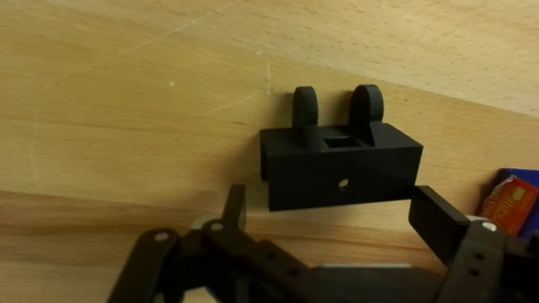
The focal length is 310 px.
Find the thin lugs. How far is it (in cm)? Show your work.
Pixel: (363, 105)
Edge pixels: (365, 131), (368, 84)
Size in the image = √((368 − 365)² + (131 − 84)²) = 47 px
Actual size ≈ 2.3 cm
Depth = focal length × actual size ÷ size in the image = 310 × 2.3 ÷ 47 = 15.2 cm
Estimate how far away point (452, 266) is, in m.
0.088
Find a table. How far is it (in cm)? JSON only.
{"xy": [126, 159], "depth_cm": 16.3}
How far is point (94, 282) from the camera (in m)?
0.195
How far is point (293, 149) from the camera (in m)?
0.142
